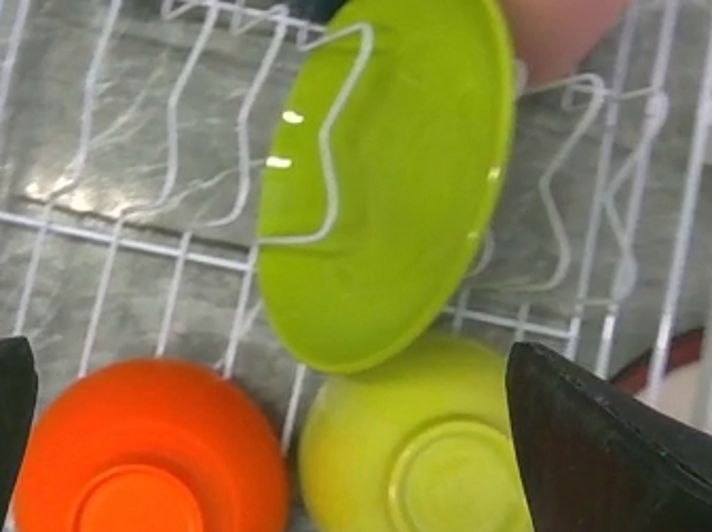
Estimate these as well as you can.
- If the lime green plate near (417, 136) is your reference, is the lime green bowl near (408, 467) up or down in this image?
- Down.
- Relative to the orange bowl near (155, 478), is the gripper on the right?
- Yep.
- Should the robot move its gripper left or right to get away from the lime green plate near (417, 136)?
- Left.
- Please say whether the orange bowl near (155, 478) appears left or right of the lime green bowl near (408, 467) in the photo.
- Left.
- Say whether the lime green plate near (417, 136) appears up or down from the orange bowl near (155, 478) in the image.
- Up.
